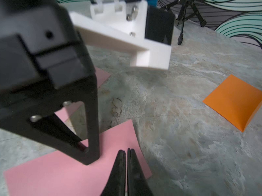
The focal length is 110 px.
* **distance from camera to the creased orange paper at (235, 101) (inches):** 7
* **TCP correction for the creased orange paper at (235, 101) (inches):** right: 7 / up: 0
